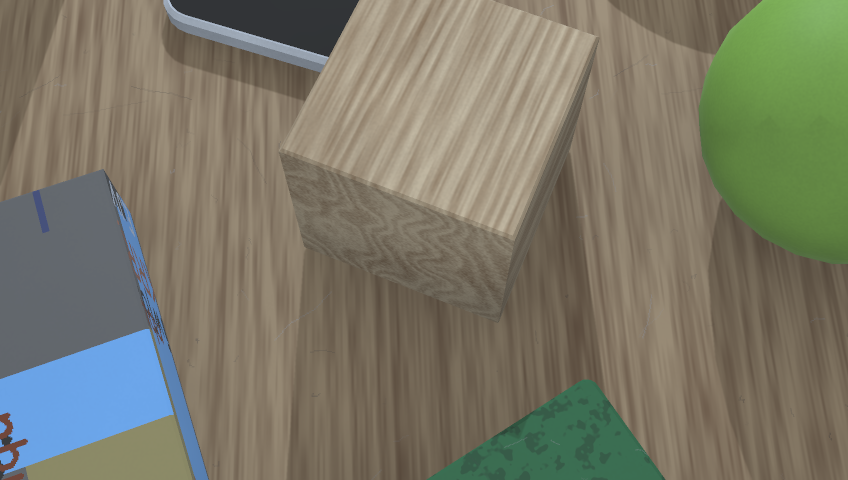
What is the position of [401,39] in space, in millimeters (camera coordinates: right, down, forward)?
(-5, -48, 251)

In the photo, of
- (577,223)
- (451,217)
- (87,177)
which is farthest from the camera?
(577,223)

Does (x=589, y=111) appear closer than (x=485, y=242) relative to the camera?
No

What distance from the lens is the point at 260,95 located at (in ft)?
1.020

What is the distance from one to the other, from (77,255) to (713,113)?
161 millimetres

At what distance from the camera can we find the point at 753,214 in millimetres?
261

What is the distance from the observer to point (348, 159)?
238mm

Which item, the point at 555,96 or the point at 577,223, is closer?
the point at 555,96

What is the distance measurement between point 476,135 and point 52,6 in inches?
6.23

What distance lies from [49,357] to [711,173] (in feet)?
0.559

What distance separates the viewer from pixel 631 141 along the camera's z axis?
1.000 ft

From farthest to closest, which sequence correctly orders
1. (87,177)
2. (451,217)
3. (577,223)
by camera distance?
(577,223)
(87,177)
(451,217)

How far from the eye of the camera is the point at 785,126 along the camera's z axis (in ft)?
0.794

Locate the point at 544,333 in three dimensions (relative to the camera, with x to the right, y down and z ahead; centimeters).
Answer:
(3.2, 2.5, 28.2)

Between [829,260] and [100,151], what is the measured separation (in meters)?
0.201

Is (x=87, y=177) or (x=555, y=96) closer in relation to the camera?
(x=555, y=96)

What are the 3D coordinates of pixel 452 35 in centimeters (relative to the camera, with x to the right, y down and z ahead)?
(0.7, -4.9, 25.1)

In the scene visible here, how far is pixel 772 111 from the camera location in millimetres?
244

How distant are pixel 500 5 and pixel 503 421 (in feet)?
0.344

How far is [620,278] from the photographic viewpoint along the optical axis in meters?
0.288

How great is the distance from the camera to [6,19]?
0.322 meters

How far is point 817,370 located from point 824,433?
1.7cm

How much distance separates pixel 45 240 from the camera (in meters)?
0.260
